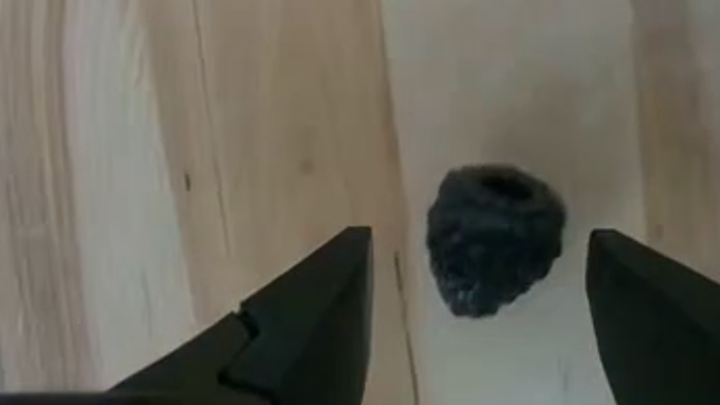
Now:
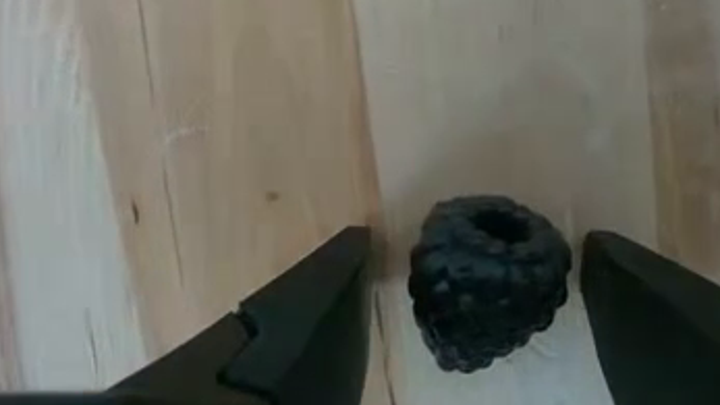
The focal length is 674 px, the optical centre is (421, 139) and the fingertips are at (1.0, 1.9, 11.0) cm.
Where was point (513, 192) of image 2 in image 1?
[517, 160]
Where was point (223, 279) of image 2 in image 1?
[265, 242]
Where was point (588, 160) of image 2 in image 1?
[582, 136]
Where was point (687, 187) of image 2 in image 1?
[669, 160]
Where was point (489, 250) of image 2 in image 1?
[496, 206]
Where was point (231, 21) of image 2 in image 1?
[270, 14]
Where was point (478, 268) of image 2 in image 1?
[486, 223]
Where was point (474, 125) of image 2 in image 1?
[482, 104]
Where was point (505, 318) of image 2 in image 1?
[509, 266]
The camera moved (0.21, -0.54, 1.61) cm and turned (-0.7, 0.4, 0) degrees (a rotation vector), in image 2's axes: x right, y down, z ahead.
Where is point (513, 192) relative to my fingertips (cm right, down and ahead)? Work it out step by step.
In image 1: (517, 160)
Lens distortion: small
Corrected for the turn = (517, 160) rotated by (0.7, -0.4, 0) degrees = (512, 152)
Disparity in y = 152 − 192 = -40 px
Pixels from centre = 152 − 139 = 13 px
Depth = (focal length × move down − pixels from centre × move ahead) ÷ disparity = (674 × (-0.54) − 13 × 1.61) ÷ (-40) = (-363.96 − 20.93) ÷ (-40) = -384.89 ÷ (-40) = 9.6 cm
Right of the camera = (x − centre x) × depth ÷ focal length = (513 − 421) × 9.6 ÷ 674 = 1.3 cm
Down from the camera = (y − centre y) × depth ÷ focal length = (192 − 139) × 9.6 ÷ 674 = 0.8 cm
From the fingertips = (right, down, depth) − fingertips = (1.3, 0.8, 9.6) − (1.0, 1.9, 11.0) = (0.3, -1.1, -1.4) cm
Between the fingers? maybe
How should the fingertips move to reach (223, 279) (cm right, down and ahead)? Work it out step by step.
In image 1: (265, 242)
Lens distortion: small
Corrected for the turn = (265, 242) rotated by (0.7, -0.4, 0) degrees = (260, 234)
Disparity in y = 234 − 279 = -45 px
Pixels from centre = 234 − 139 = 95 px
Depth = (focal length × move down − pixels from centre × move ahead) ÷ disparity = (674 × (-0.54) − 95 × 1.61) ÷ (-45) = (-363.96 − 152.95) ÷ (-45) = -516.91 ÷ (-45) = 11.5 cm
Right of the camera = (x − centre x) × depth ÷ focal length = (223 − 421) × 11.5 ÷ 674 = -3.4 cm
Down from the camera = (y − centre y) × depth ÷ focal length = (279 − 139) × 11.5 ÷ 674 = 2.4 cm
From the fingertips = (right, down, depth) − fingertips = (-3.4, 2.4, 11.5) − (1.0, 1.9, 11.0) = (-4.4, 0.5, 0.5) cm
Between the fingers? maybe
